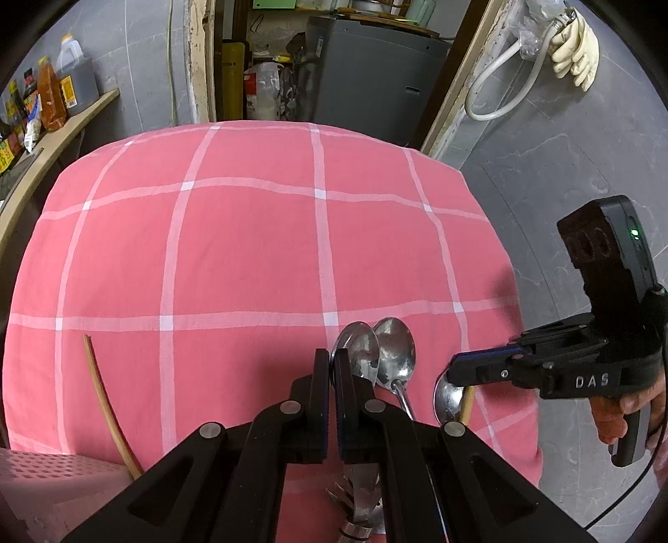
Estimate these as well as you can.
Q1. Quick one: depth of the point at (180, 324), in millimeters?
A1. 136 mm

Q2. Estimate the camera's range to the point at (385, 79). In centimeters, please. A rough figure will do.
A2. 73 cm

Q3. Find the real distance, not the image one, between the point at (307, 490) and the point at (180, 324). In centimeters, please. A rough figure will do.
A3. 12 cm

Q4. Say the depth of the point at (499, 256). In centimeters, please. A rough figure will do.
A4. 22 cm

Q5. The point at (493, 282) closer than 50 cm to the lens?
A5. Yep

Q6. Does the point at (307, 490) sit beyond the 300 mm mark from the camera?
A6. Nope

